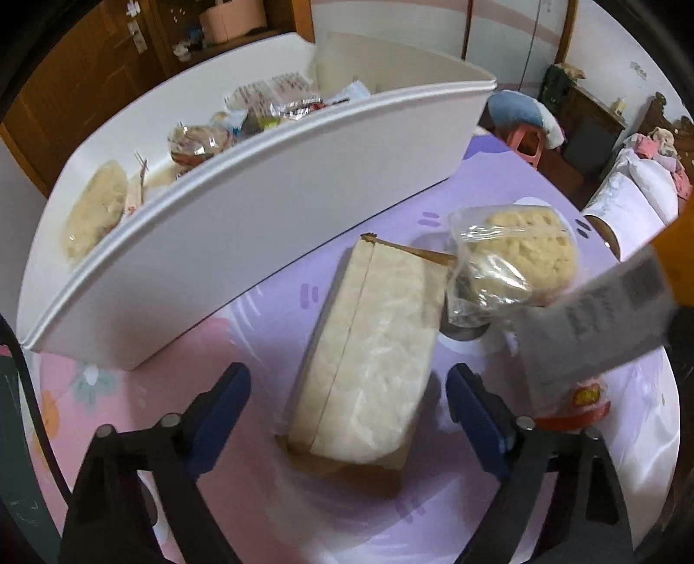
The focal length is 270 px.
Quick check: how far is the point at (246, 486) from the point at (535, 141)? (in millimetres) Just the number.

1784

Of the point at (496, 127) and the point at (366, 283), is the latter farther from the camera? Return a boolean.

false

Need depth of the point at (501, 345) from the camera. (in millimetres) Just the number.

129

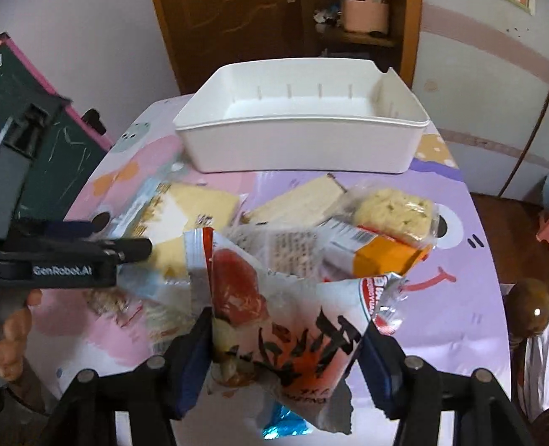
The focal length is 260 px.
Quick check: how far is the point at (129, 340) from the point at (169, 283)? (in millimetres) Just the number.

92

Of the point at (169, 283) and the point at (347, 157), is the latter farther from the camera? Return a boolean.

true

Need depth of the point at (344, 294) from the camera. (in millimetres) Just the number.

93

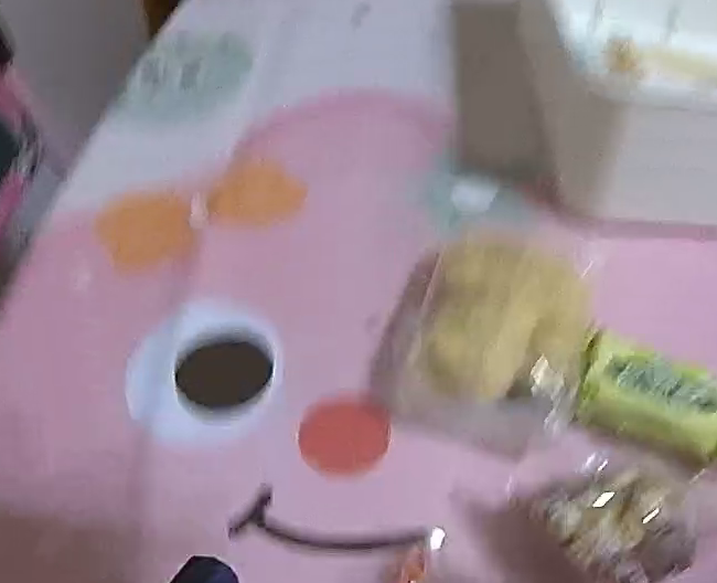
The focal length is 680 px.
Quick check: how far is the point at (415, 129) from the point at (249, 414)? (in millimetres) Just the number.

196

Of the point at (249, 414) and the point at (415, 129), is the latter farther from the camera? Return a boolean.

true

Need depth of the point at (55, 321) from the camera. (in millimetres) Just the number.

299

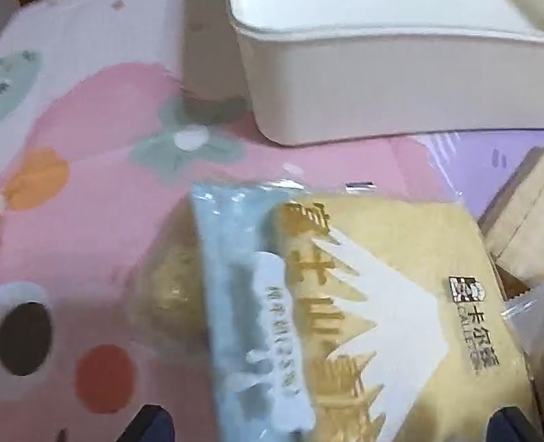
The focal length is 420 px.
Quick check: how far is the point at (136, 311) from the point at (92, 342)? (in millimetres) Just the number.

46

Of the point at (212, 89) and the point at (48, 392), is the latter farther from the camera? Return a boolean.

false

Need depth of the point at (136, 311) from the camera. (in millimetres) Just the number.

171

